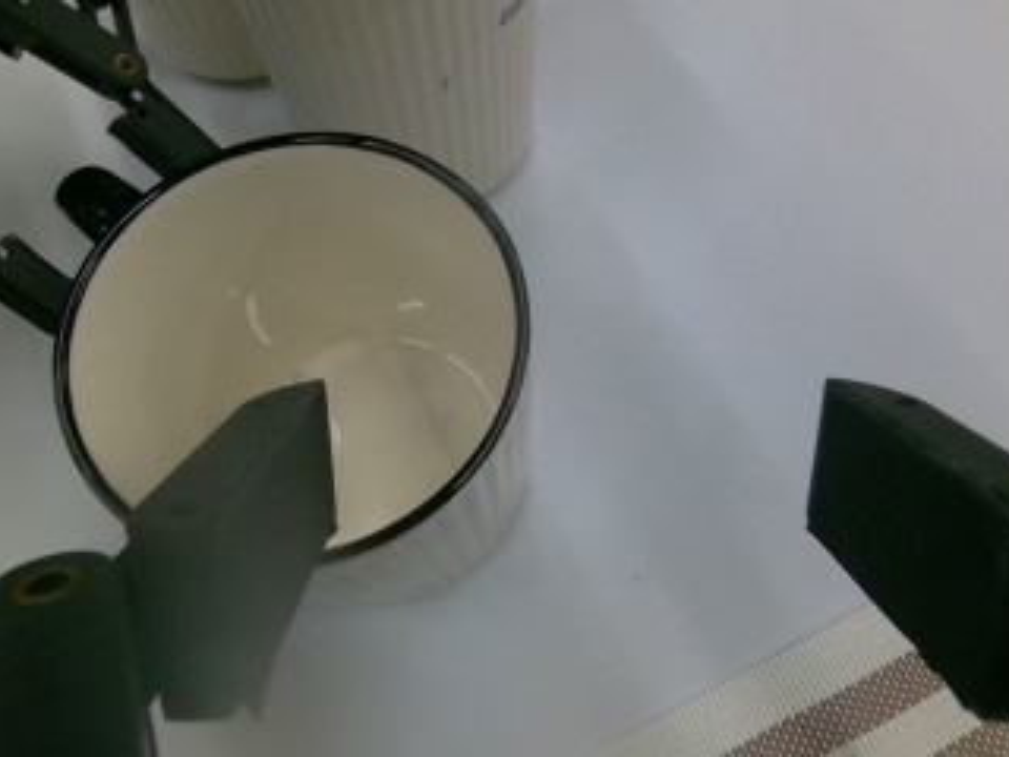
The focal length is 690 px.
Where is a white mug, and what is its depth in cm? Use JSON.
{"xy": [405, 70], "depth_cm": 18.2}
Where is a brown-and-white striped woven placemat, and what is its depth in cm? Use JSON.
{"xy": [843, 698], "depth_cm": 18.5}
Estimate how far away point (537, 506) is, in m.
0.208
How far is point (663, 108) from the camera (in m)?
0.266
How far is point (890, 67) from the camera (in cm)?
27.0
